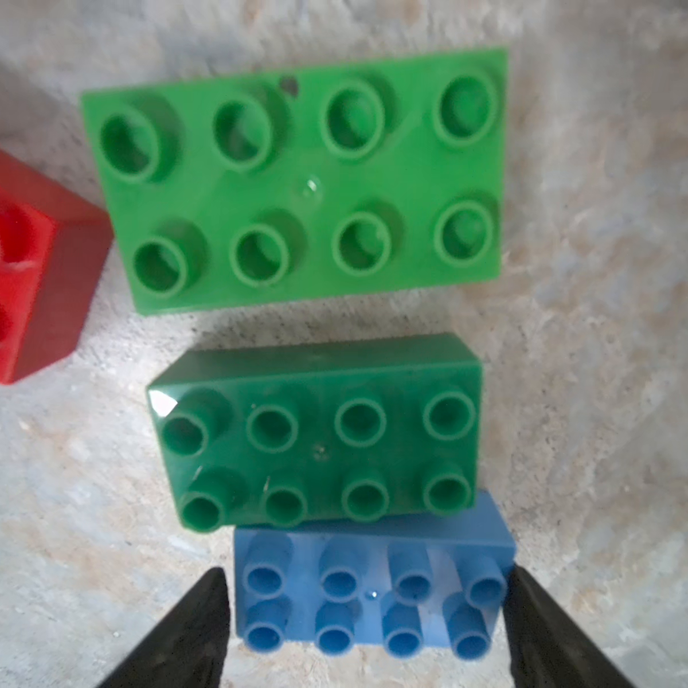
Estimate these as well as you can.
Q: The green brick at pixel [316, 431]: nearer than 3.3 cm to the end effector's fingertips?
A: no
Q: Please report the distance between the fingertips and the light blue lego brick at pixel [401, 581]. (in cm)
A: 1.7 cm
